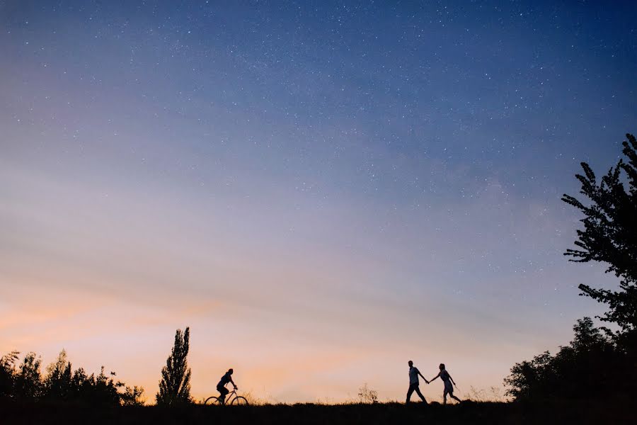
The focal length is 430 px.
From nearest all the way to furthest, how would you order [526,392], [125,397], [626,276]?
[626,276]
[125,397]
[526,392]

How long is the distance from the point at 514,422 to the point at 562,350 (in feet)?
149

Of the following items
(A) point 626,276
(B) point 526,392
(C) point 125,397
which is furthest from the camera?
(B) point 526,392

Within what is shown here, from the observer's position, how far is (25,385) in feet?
109

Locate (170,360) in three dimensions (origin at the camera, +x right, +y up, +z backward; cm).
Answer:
(-1973, -1973, -5762)

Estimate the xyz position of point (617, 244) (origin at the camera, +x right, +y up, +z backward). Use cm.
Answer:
(1574, -166, -2280)

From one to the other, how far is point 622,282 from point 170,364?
52.4 m

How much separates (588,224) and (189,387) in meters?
51.8

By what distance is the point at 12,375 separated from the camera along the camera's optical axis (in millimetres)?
31656

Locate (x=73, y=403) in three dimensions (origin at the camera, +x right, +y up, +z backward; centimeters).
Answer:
(-1279, -995, -2258)

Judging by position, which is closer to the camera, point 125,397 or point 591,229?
point 591,229

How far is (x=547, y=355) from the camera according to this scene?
6250cm

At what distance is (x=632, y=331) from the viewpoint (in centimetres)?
2283

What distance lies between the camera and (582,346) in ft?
130

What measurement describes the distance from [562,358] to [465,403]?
3834 centimetres

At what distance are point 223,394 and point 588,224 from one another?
2167 centimetres

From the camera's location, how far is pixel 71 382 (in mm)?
38812

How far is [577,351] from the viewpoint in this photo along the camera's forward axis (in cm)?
4516

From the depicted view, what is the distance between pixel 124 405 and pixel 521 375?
58.5 m

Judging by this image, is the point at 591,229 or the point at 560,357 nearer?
the point at 591,229

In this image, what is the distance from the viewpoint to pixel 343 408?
2216 cm

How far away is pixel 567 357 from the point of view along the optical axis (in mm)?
51656
